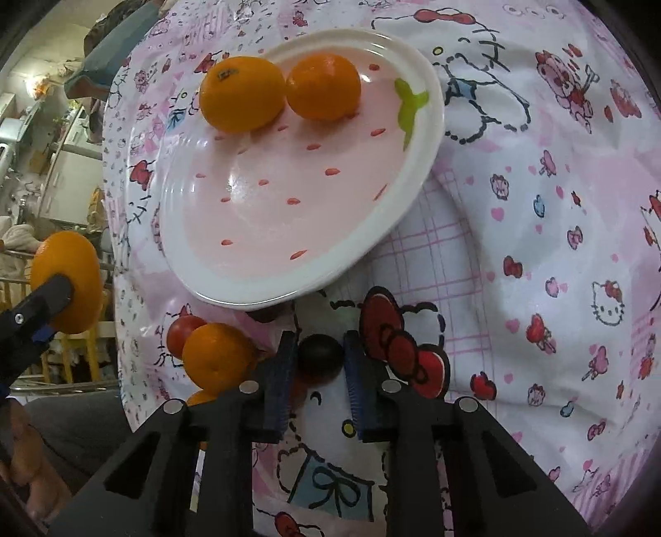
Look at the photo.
the spot at pixel column 229, row 378 → the spot at pixel column 435, row 225 length (centimeters)	12.9
farthest of the spot at pixel column 153, row 102 and the spot at pixel column 301, row 337	spot at pixel column 153, row 102
nearer item, the spot at pixel column 235, row 328 vs the spot at pixel column 455, row 335	spot at pixel column 455, row 335
Distance (the spot at pixel column 455, row 335, the spot at pixel column 490, row 229) (centimeters)	4.2
3D distance between the spot at pixel column 301, row 337 and the spot at pixel column 235, row 328 (centimeters)	4.5
the spot at pixel column 490, row 229 z distance from camera (centimeters)	7.8
depth reading for the spot at pixel column 229, row 378 (centimeters)	12.8
